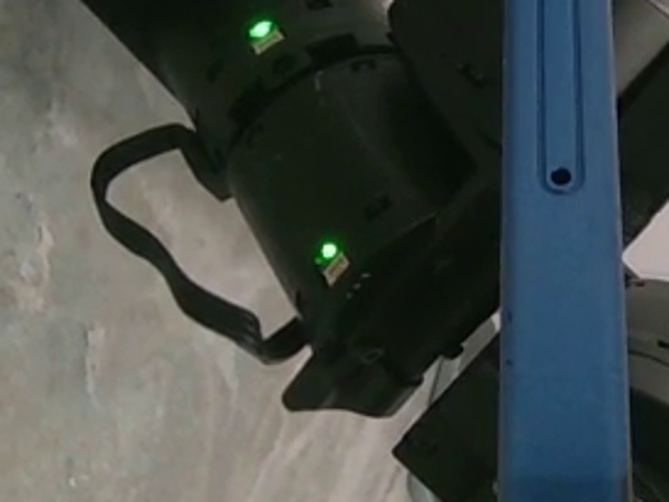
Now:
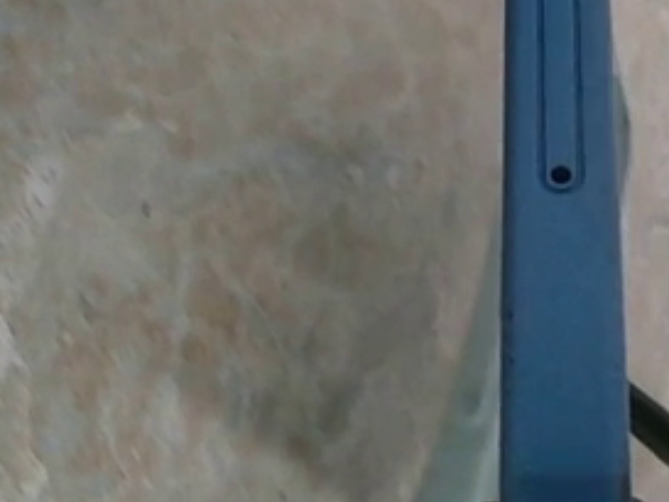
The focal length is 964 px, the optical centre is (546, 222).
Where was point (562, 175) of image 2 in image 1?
moved
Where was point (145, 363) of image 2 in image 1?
out of view
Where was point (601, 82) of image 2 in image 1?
moved
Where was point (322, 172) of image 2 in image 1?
out of view
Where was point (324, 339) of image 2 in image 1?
out of view
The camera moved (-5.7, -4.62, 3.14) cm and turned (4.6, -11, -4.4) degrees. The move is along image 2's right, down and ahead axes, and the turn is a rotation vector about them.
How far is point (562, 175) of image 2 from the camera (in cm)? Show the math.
Same point in image 1: it moved, so can't triangulate
Estimated depth ≈ 7.6 cm
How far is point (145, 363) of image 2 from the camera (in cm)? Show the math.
Same point in image 1: out of view, so can't triangulate
Estimated depth ≈ 18.2 cm
